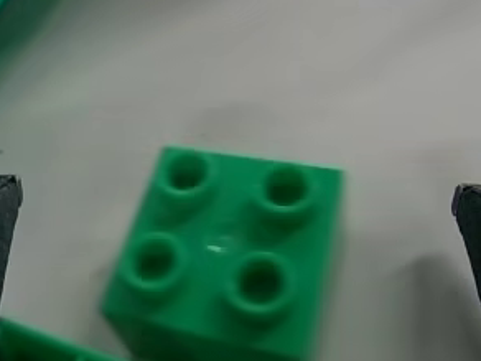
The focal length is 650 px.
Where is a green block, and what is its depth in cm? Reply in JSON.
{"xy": [218, 284], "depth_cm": 9.9}
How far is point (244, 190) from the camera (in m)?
0.108
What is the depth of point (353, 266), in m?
0.115
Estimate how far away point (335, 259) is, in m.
0.117
